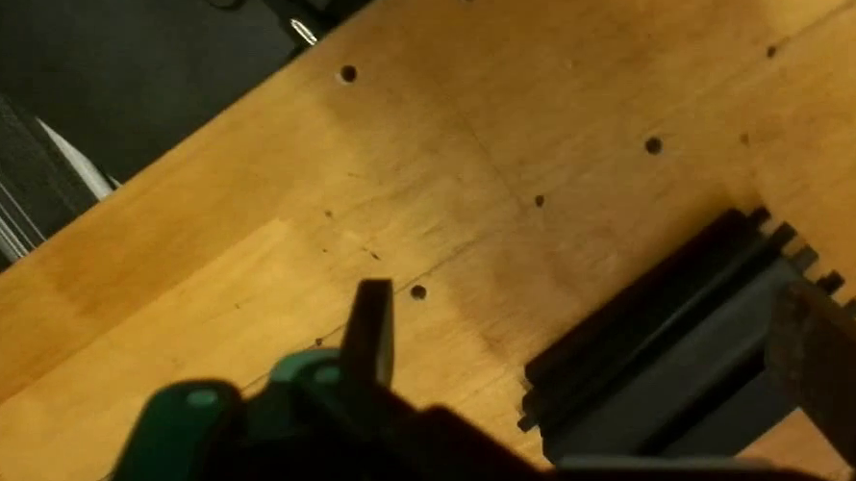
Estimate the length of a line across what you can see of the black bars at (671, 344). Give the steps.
Physical size ≈ 11.0 cm
Opposite edges: (628, 287), (747, 444)
Size in the image = √((747 − 628)² + (444 − 287)²) = 197 px
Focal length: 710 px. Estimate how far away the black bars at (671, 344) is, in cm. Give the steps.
Distance = focal length × physical size ÷ size in the image = 710 × 11.0 ÷ 197 = 39.6 cm
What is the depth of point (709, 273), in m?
0.39
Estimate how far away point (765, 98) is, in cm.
38.3
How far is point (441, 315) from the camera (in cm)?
42.4
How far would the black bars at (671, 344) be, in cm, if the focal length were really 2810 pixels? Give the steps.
Distance = focal length × physical size ÷ size in the image = 2810 × 11.0 ÷ 197 = 156.9 cm
